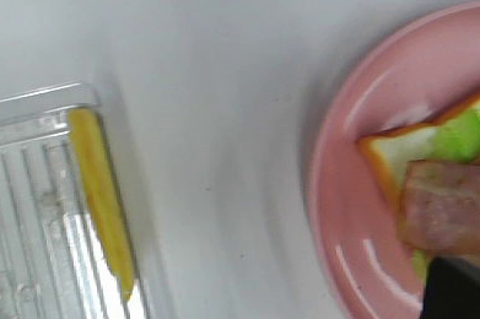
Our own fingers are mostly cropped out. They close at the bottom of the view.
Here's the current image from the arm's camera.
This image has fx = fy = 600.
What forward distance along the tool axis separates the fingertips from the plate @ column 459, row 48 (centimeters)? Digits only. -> 21.3
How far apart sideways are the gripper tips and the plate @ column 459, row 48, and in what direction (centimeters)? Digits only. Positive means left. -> -15.1
